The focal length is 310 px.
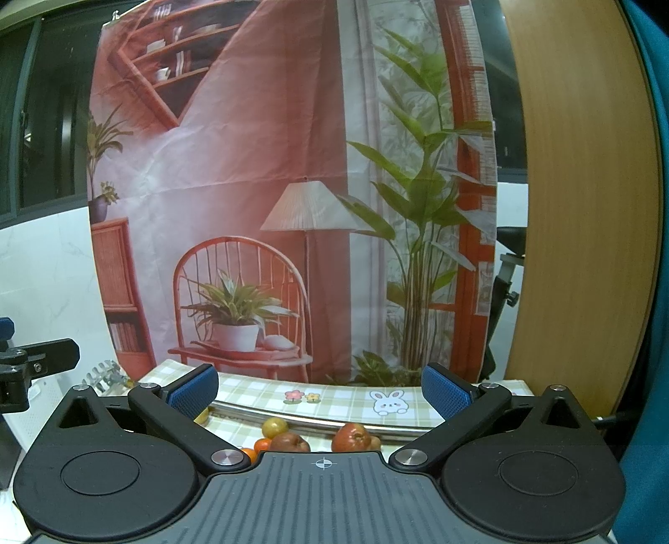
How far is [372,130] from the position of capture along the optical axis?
27.76 inches

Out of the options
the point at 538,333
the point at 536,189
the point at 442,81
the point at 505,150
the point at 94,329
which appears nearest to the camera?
the point at 536,189

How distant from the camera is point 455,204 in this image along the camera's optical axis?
73.9 centimetres

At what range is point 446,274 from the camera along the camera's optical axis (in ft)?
2.613

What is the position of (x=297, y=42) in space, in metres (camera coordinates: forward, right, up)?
(0.644, -0.066, 0.681)

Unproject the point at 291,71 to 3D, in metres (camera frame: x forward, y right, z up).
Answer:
(0.675, -0.079, 0.590)

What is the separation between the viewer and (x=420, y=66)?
2.089 feet

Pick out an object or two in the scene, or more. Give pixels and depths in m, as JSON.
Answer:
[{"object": "yellowish fruit", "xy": [275, 427], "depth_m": 0.513}]

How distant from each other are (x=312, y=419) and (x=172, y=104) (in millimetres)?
935

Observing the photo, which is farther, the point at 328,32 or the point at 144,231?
the point at 144,231

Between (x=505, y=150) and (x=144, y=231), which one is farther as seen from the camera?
(x=505, y=150)

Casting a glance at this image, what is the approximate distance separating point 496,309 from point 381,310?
52.4cm

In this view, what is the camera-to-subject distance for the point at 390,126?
27.44 inches

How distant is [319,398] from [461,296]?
475 mm

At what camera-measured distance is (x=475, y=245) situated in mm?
765

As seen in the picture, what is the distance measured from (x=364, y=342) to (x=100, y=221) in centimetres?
97.4

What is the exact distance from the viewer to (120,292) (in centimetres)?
94.1

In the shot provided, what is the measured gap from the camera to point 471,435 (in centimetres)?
6.5
